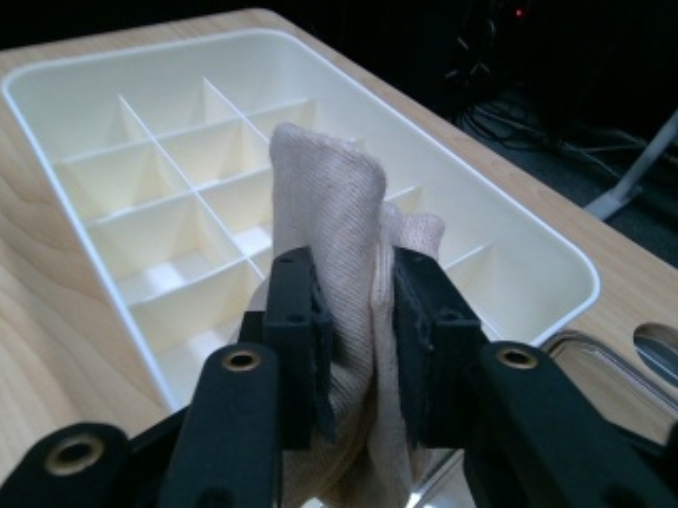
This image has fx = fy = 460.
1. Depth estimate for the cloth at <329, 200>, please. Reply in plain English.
The depth at the cloth at <329, 200> is 3.7 in.
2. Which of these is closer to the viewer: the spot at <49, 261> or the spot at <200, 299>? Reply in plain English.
Of the spot at <49, 261> and the spot at <200, 299>, the shallower in depth is the spot at <200, 299>.
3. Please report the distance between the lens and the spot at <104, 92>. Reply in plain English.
Looking through the camera, the spot at <104, 92> is about 11.5 in away.
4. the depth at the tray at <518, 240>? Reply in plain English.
The camera's distance to the tray at <518, 240> comes out to 9.9 in.
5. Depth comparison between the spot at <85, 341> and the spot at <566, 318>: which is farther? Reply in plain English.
Given the spot at <85, 341> and the spot at <566, 318>, the farther one from the lens is the spot at <85, 341>.
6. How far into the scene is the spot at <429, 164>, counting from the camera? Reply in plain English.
The distance between the lens and the spot at <429, 164> is 11.1 in.
